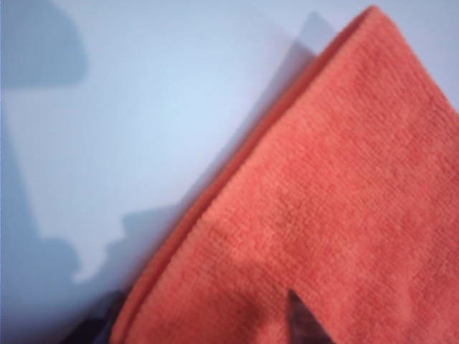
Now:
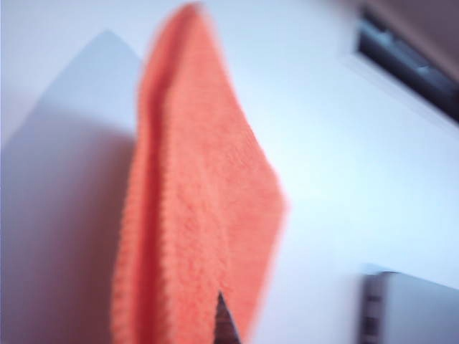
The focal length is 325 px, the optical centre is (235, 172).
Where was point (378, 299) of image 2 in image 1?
out of view
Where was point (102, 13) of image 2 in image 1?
out of view
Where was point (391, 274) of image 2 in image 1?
out of view
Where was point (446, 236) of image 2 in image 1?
out of view
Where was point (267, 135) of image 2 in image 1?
out of view
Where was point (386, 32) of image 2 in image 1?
out of view
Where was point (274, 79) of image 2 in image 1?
out of view
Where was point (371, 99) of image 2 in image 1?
out of view
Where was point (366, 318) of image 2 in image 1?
out of view
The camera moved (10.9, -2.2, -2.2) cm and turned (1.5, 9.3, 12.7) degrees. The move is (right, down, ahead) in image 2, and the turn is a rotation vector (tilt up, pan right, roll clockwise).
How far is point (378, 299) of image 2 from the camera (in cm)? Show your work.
Same point in image 1: out of view, so can't triangulate
Depth: about 25.3 cm
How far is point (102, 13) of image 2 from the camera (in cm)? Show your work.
Same point in image 1: out of view, so can't triangulate
Depth: about 19.7 cm
